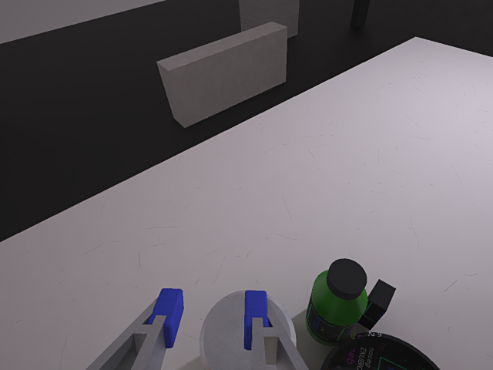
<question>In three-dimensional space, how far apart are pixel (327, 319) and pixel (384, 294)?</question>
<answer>68 mm</answer>
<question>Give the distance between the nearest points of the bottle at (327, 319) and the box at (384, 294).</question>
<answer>7 mm</answer>
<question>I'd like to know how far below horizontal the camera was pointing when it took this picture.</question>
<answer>47°</answer>
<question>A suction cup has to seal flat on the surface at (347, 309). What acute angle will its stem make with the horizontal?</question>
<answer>24°</answer>
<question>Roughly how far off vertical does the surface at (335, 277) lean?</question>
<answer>89°</answer>
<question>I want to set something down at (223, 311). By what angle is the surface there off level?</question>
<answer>0°</answer>
